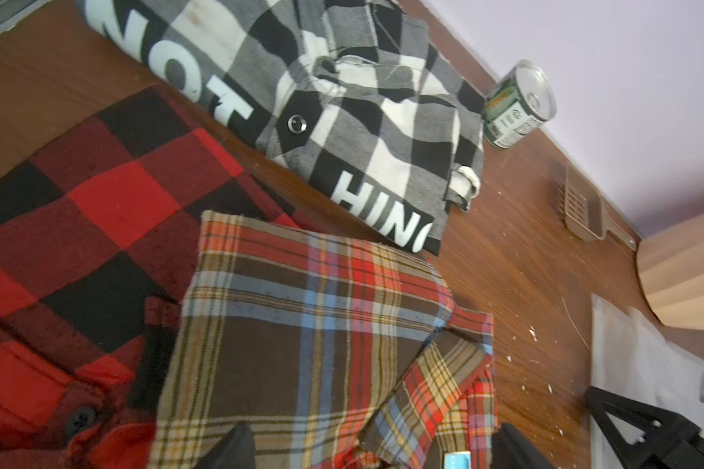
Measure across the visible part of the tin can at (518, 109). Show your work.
Real size ≈ 6.6 cm
Opposite edges: (496, 86), (537, 128)
Apparent size = √((537 - 496)² + (128 - 86)²) = 59 px
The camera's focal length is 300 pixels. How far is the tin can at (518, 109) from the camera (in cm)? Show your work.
Distance = focal length · real size / apparent size = 300 · 6.6 / 59 = 33.6 cm
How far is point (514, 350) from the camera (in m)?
0.319
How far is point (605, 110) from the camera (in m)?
0.430
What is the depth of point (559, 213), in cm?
42.9
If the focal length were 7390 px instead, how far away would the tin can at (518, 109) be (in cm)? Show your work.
Distance = focal length · real size / apparent size = 7390 · 6.6 / 59 = 826.7 cm
